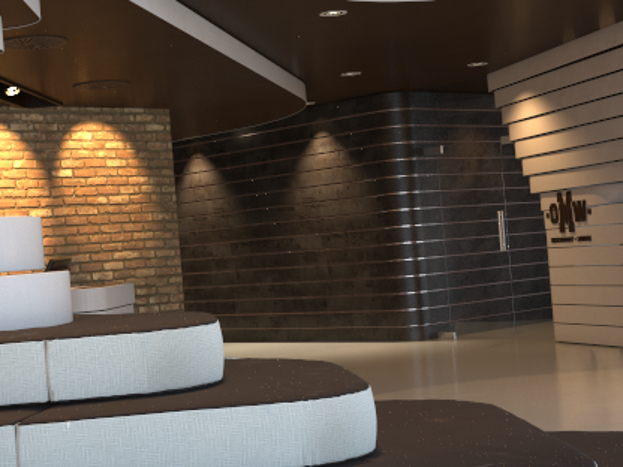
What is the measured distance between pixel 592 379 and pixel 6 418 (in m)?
6.94

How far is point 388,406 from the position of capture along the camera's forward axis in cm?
434

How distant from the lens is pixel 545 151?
1262cm

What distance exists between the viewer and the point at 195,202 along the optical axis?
654 inches

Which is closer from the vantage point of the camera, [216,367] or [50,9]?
[216,367]

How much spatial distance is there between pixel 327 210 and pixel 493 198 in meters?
2.08

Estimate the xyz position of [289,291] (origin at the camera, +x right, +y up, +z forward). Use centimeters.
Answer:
(-26, -68, 1546)

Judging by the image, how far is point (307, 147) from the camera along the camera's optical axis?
49.6 feet

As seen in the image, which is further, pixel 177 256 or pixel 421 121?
pixel 421 121

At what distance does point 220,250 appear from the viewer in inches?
641

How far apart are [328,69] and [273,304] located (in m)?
4.27

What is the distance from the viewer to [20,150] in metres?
11.4

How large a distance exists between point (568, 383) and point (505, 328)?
439 cm

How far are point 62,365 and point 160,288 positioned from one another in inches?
360

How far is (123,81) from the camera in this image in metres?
10.4

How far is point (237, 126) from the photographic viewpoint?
14.9m

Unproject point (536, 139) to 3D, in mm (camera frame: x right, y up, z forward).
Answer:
(2139, 892, 12775)

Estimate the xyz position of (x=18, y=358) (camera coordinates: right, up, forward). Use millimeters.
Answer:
(-744, -318, 3313)

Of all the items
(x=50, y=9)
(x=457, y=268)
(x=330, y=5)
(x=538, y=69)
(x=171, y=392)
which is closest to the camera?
(x=171, y=392)

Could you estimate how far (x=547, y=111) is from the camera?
1242 cm

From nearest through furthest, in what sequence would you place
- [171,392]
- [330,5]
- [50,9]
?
[171,392]
[50,9]
[330,5]

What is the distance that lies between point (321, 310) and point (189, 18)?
7030mm
